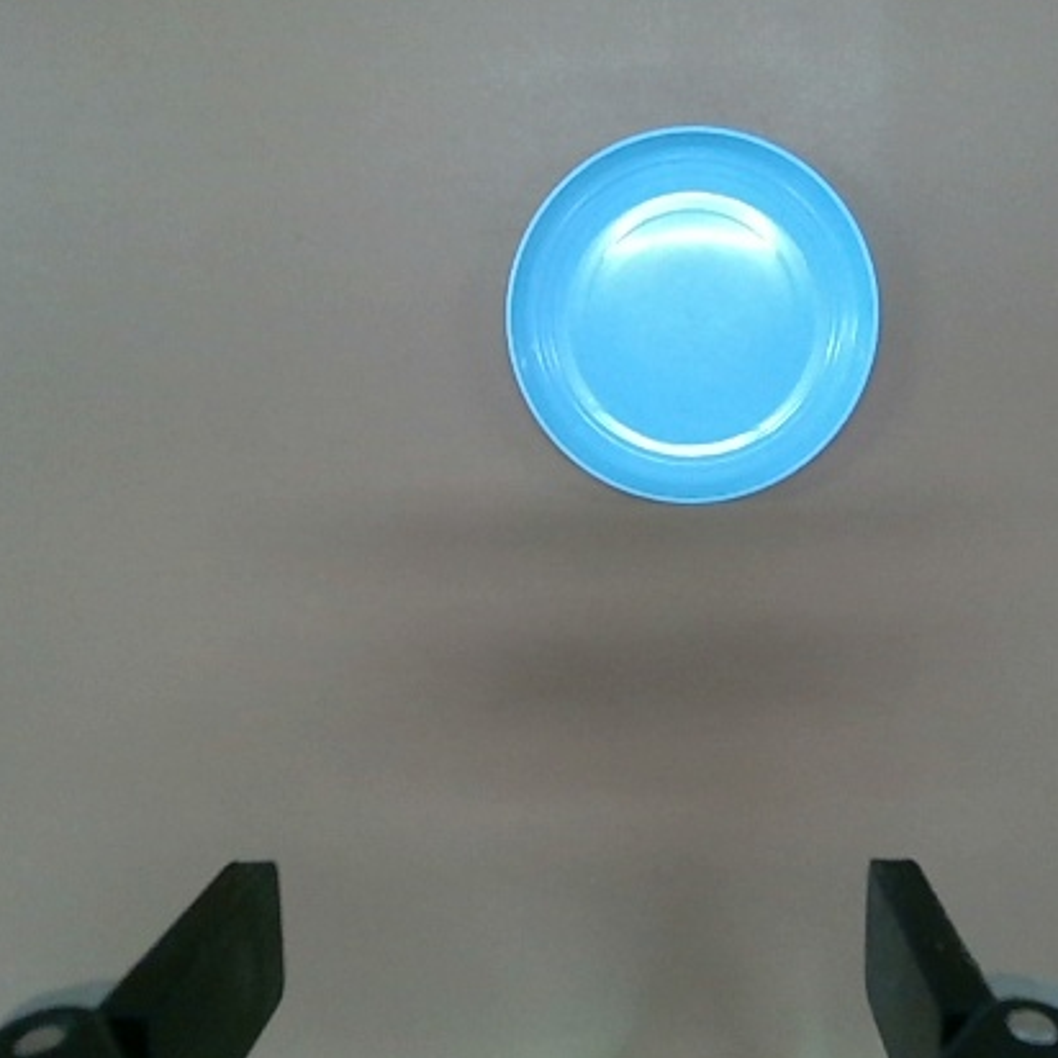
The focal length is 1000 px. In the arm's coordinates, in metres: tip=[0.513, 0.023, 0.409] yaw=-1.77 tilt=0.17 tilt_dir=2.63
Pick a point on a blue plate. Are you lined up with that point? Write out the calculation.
Blue plate: pixel (692, 301)
Spot straight below the gripper: (659, 434)
Error right in the picture ≈ 0.019 m
Error up in the picture ≈ 0.073 m
Picture right, in the arm's axes = (cos(yaw), sin(yaw)) = (cos(-1.77), sin(-1.77)) = (-0.198, -0.980)
Picture up, in the arm's axes = (-sin(yaw), cos(yaw)) = (0.980, -0.198)
Move = error right · picture right + error up · picture up = 0.019 · (-0.198, -0.980) + 0.073 · (0.980, -0.198) = (0.068, -0.033) m
Target = tip + move = (0.513, 0.023) + (0.068, -0.033) = (0.581, -0.010) m
Distance to move = √(0.068² + (-0.033)²) = 0.076 m
Lined up (within 0.02 m)? 0.076 ≥ 0.02, so no
